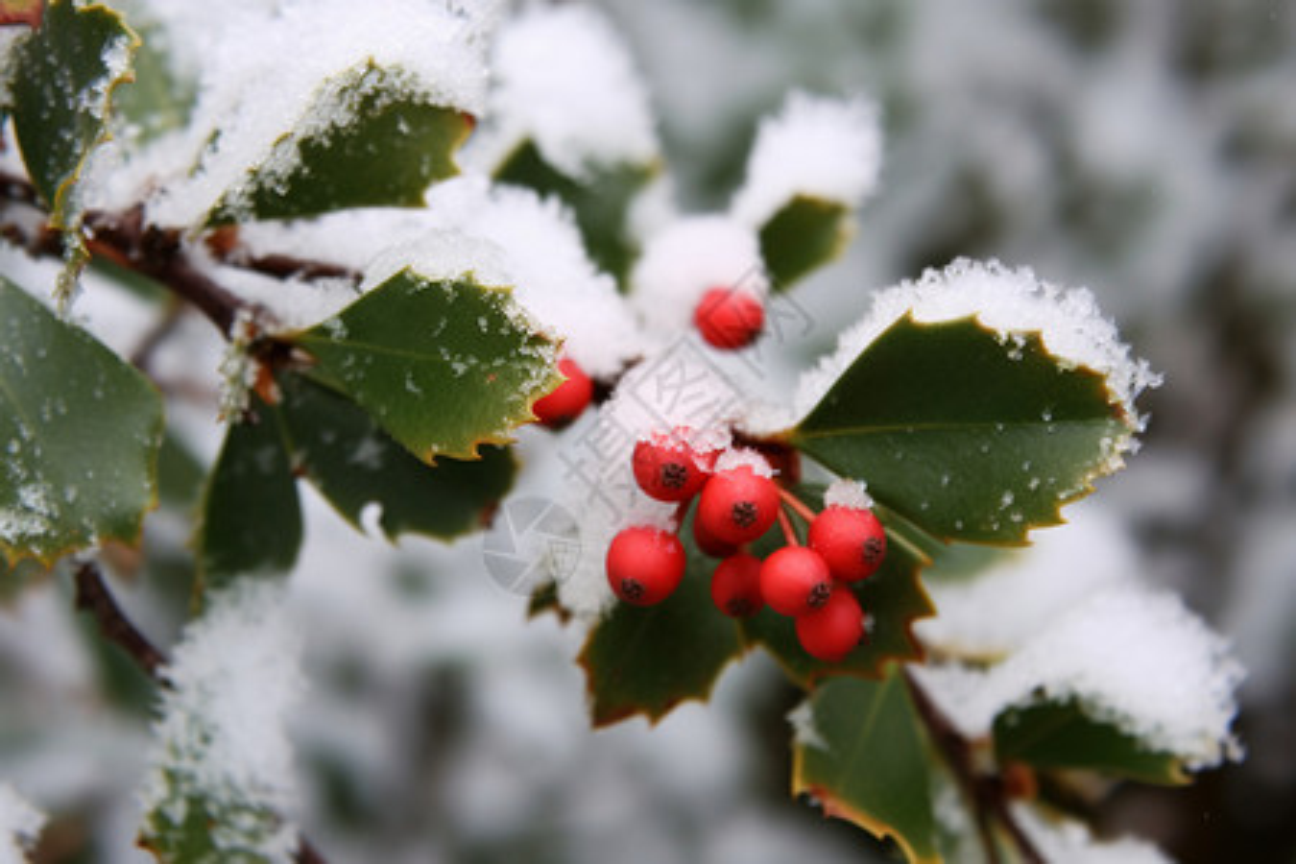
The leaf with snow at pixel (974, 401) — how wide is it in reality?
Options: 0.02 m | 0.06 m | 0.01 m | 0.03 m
0.03 m
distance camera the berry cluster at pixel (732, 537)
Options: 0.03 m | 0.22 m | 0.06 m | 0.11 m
0.22 m
